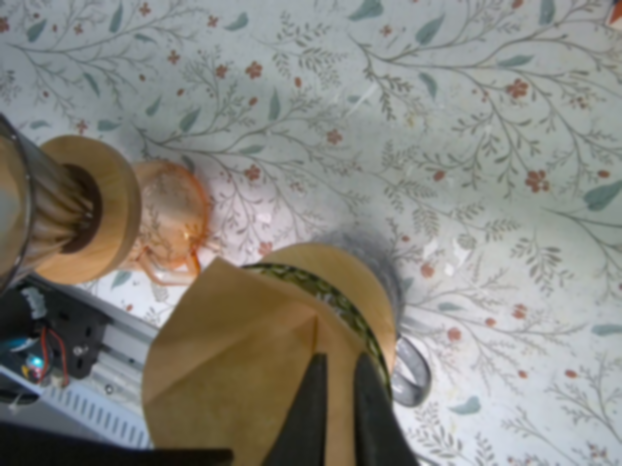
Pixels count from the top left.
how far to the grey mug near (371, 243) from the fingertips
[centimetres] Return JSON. {"answer_cm": 17.2}
